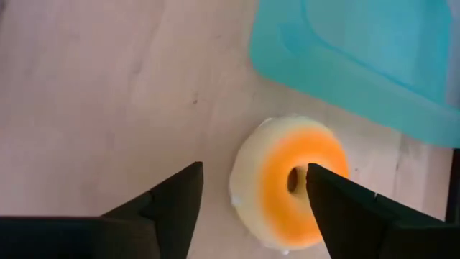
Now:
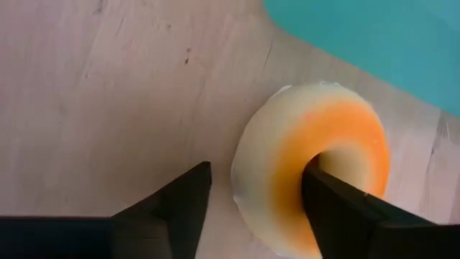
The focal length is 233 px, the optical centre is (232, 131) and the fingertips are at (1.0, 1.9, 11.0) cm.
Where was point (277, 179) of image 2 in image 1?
[263, 187]
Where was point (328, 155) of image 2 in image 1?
[300, 168]
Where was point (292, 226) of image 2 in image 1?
[277, 221]
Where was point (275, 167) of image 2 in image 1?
[259, 177]
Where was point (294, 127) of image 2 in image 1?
[272, 148]
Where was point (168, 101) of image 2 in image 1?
[182, 130]
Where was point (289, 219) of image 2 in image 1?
[275, 215]
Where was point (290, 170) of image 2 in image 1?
[271, 181]
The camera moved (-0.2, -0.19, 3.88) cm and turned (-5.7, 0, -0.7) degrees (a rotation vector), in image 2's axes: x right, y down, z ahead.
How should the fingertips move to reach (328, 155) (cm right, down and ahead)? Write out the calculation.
Same point in image 1: (300, 168)
Lens distortion: small
With the camera's turn undone = (300, 168) rotated by (5.7, 0, 0.7) degrees = (299, 145)
Disparity in x = 299 − 328 = -29 px
Pixels from centre = 299 − 232 = 67 px
Depth = (focal length × move right − pixels from centre × move ahead) ÷ disparity = (233 × (-0.2) − 67 × 3.88) ÷ (-29) = (-46.6 − 259.96) ÷ (-29) = -306.56 ÷ (-29) = 10.6 cm
Right of the camera = (x − centre x) × depth ÷ focal length = (328 − 232) × 10.6 ÷ 233 = 4.4 cm
Down from the camera = (y − centre y) × depth ÷ focal length = (155 − 131) × 10.6 ÷ 233 = 1.1 cm
Offset = (right, down, depth) − fingertips = (4.4, 1.1, 10.6) − (1.0, 1.9, 11.0) = (3.4, -0.8, -0.4) cm
Between the fingers? maybe
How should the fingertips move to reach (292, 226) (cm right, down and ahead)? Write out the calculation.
Same point in image 1: (277, 221)
Lens distortion: small
With the camera's turn undone = (277, 221) rotated by (5.7, 0, 0.7) degrees = (275, 196)
Disparity in y = 196 − 226 = -30 px
Pixels from centre = 196 − 131 = 65 px
Depth = (focal length × move down − pixels from centre × move ahead) ÷ disparity = (233 × (-0.19) − 65 × 3.88) ÷ (-30) = (-44.27 − 252.2) ÷ (-30) = -296.47 ÷ (-30) = 9.9 cm
Right of the camera = (x − centre x) × depth ÷ focal length = (292 − 232) × 9.9 ÷ 233 = 2.5 cm
Down from the camera = (y − centre y) × depth ÷ focal length = (226 − 131) × 9.9 ÷ 233 = 4.0 cm
Offset = (right, down, depth) − fingertips = (2.5, 4.0, 9.9) − (1.0, 1.9, 11.0) = (1.5, 2.1, -1.1) cm
Between the fingers? maybe
